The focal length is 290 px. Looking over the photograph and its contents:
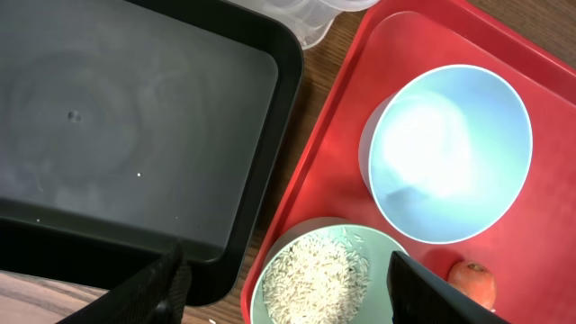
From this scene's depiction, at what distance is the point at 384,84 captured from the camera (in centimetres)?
22.6

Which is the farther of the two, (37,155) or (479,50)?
(479,50)

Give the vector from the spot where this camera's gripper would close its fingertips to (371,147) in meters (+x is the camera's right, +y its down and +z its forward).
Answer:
(0.053, -0.044, 0.091)

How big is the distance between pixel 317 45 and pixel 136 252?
0.673 feet

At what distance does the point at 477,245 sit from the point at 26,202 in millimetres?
365

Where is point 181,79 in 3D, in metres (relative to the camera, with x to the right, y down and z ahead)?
(-0.075, -0.059, 0.204)

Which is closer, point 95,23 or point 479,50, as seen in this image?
point 95,23

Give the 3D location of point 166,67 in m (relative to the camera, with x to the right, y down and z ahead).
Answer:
(-0.084, -0.066, 0.202)

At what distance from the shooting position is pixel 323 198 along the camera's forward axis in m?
0.235

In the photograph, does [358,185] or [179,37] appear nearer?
[179,37]

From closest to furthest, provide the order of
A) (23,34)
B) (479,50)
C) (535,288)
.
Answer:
(23,34)
(479,50)
(535,288)

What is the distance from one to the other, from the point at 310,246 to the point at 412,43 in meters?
0.176

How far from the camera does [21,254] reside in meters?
0.185

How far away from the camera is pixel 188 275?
10.1 centimetres

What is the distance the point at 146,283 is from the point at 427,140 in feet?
0.748

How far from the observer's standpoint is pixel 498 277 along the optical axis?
0.274m

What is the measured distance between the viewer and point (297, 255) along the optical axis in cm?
22.8

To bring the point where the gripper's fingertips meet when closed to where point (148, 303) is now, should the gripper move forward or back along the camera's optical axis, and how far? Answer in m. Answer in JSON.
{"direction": "back", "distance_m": 0.023}

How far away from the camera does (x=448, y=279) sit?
262 millimetres

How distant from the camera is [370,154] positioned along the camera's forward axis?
7.34 inches

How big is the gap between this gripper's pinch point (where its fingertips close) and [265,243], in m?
0.132

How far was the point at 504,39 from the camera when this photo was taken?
0.731 ft

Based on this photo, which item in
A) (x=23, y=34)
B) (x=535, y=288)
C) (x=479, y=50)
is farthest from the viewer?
(x=535, y=288)

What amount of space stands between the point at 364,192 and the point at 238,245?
0.109 metres

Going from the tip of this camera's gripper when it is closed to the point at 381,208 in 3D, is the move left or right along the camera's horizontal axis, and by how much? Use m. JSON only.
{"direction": "right", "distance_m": 0.062}

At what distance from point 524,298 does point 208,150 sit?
0.330 metres

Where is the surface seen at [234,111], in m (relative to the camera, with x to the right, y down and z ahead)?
(-0.040, -0.038, 0.213)
